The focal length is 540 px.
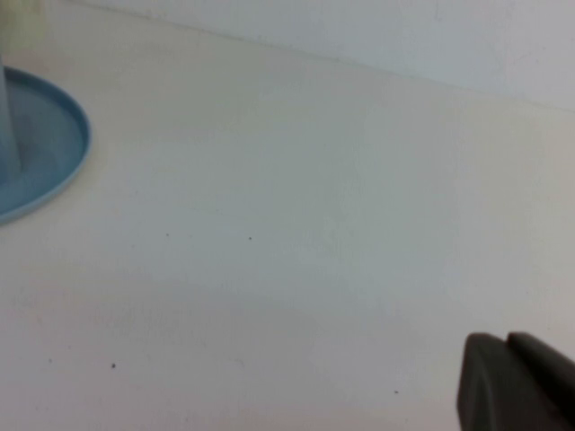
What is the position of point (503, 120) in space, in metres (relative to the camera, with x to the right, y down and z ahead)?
(0.214, -0.097, 0.523)

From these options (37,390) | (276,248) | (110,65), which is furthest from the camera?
(110,65)

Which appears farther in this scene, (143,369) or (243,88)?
(243,88)

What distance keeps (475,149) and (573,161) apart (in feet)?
0.312

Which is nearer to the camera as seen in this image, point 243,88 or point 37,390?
point 37,390

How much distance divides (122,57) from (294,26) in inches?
6.80

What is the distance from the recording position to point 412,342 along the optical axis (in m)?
0.305

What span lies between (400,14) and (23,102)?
347 mm

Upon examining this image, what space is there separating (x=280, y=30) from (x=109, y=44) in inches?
6.59

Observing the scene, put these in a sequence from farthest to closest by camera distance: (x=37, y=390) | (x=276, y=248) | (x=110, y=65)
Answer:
(x=110, y=65) > (x=276, y=248) > (x=37, y=390)

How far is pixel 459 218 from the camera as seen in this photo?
0.393 metres

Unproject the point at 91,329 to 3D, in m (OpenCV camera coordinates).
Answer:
(-0.096, 0.054, 0.276)

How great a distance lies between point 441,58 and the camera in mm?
547

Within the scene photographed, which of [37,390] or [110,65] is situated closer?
[37,390]

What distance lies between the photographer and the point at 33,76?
1.357ft

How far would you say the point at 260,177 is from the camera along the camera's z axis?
1.274 ft

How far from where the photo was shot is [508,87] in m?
0.560

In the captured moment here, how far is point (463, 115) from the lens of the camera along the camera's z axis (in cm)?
51.4

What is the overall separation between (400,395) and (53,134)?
287 millimetres

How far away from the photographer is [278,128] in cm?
44.0

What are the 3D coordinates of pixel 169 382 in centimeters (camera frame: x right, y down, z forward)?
(-5.3, 7.7, 26.2)

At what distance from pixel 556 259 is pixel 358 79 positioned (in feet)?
0.823

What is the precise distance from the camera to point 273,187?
15.08 inches
